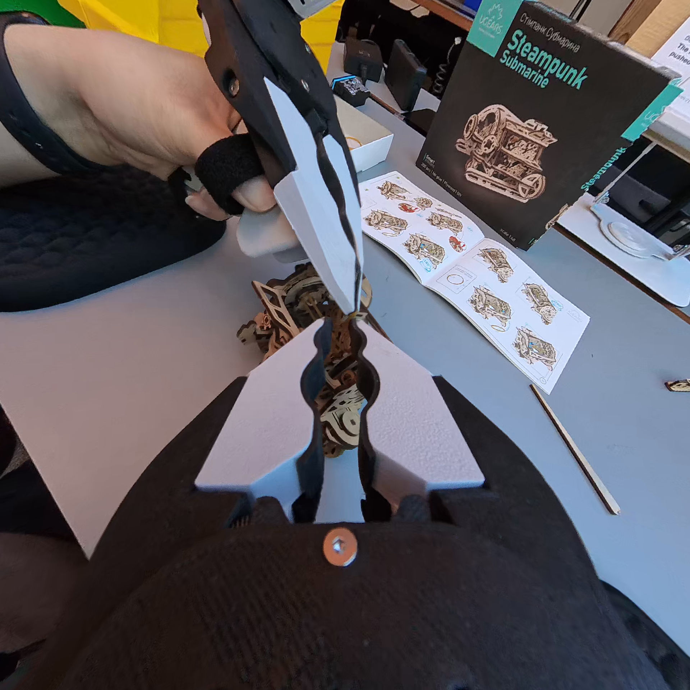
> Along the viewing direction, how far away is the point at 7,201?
20 centimetres
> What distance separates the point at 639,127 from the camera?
25 centimetres
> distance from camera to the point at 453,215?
36 centimetres
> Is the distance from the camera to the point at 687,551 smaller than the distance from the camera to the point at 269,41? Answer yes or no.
no
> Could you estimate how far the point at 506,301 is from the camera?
30 centimetres
